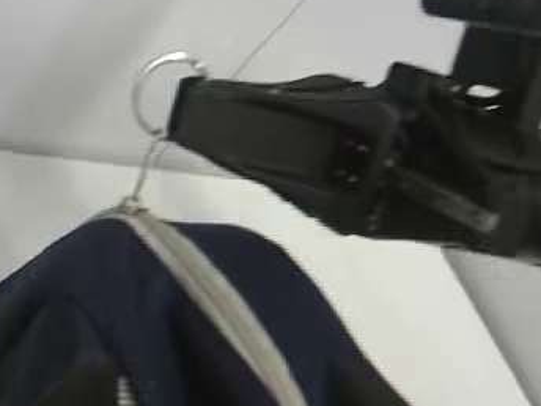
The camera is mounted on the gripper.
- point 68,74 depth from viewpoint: 18.6 inches
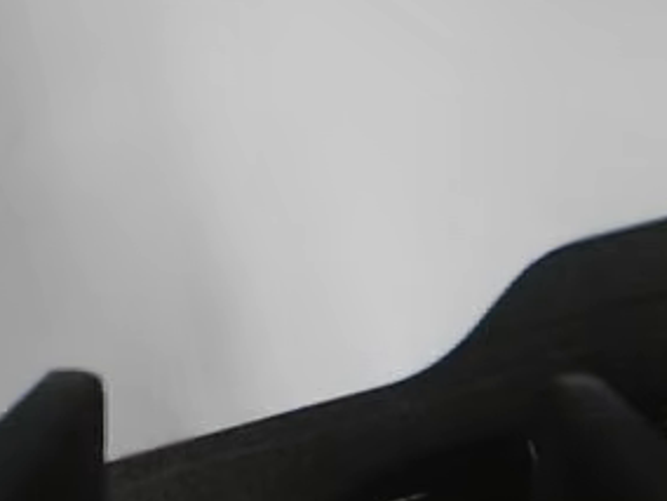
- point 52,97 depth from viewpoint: 12.5 inches
